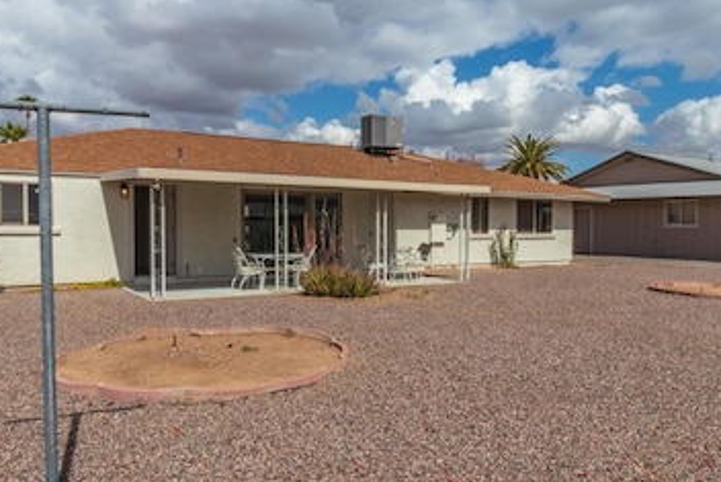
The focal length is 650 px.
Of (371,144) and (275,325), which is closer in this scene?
(275,325)

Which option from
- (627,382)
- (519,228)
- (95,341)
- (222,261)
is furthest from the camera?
(519,228)

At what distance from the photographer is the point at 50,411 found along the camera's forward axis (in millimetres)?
3296

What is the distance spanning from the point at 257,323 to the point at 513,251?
13.2m

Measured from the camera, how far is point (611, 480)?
4047mm

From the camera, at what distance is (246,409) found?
556cm

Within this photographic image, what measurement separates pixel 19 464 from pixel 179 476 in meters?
1.15

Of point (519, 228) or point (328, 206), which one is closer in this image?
point (328, 206)

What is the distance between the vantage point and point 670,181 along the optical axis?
27.3 meters

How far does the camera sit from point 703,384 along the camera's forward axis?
20.9ft

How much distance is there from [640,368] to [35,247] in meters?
12.5

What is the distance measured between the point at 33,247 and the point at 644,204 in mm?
22547

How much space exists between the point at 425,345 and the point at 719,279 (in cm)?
1252

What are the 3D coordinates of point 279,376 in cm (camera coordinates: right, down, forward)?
(-82, 138, 655)

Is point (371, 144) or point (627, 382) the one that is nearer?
point (627, 382)

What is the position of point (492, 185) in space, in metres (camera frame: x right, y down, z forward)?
(4.32, -1.79, 21.10)

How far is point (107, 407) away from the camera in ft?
18.3

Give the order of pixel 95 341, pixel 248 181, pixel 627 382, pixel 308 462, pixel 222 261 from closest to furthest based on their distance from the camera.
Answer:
pixel 308 462, pixel 627 382, pixel 95 341, pixel 248 181, pixel 222 261

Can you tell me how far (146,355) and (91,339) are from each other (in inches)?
61.5

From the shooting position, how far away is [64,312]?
430 inches

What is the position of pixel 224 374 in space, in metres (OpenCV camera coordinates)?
(-1.40, 1.38, 6.65)

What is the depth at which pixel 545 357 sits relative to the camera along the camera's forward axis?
7.51 metres

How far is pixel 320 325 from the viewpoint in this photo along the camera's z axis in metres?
9.75
